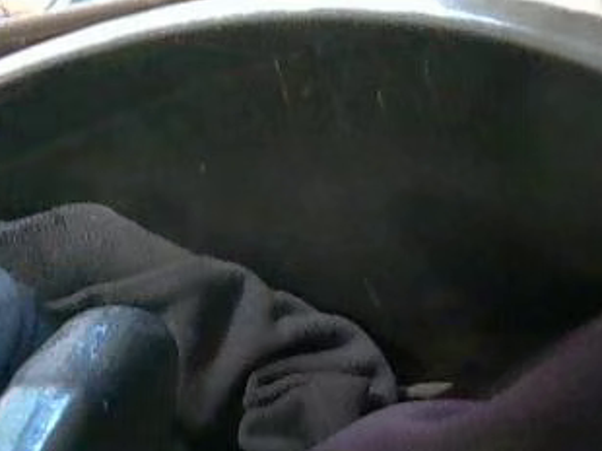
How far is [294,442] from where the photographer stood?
20.5cm

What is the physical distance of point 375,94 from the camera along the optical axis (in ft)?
0.49

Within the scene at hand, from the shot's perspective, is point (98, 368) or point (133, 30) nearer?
point (98, 368)

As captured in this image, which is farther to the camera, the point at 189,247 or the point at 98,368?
the point at 189,247

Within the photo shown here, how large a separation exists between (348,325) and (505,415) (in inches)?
3.72

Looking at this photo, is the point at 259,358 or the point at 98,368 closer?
the point at 98,368

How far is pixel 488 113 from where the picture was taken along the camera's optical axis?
0.13 metres

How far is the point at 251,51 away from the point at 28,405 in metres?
0.10

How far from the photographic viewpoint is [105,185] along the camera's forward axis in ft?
0.64

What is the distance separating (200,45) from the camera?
0.16 metres

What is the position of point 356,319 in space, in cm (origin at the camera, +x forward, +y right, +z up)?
(19.4, 1.4, -2.3)

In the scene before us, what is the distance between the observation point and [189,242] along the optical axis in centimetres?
19.8

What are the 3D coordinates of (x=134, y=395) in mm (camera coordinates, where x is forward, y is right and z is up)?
(86, -18, -18)

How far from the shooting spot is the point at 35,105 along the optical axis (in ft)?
0.59

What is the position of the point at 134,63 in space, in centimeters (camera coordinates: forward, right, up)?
(17.1, -3.5, 3.4)

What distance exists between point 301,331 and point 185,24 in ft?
0.27

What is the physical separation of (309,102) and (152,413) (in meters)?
0.09

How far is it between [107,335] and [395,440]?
4.5 cm

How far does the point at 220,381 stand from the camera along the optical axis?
0.687 feet

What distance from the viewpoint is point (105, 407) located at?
0.258 feet

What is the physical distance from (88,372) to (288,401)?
0.433 ft
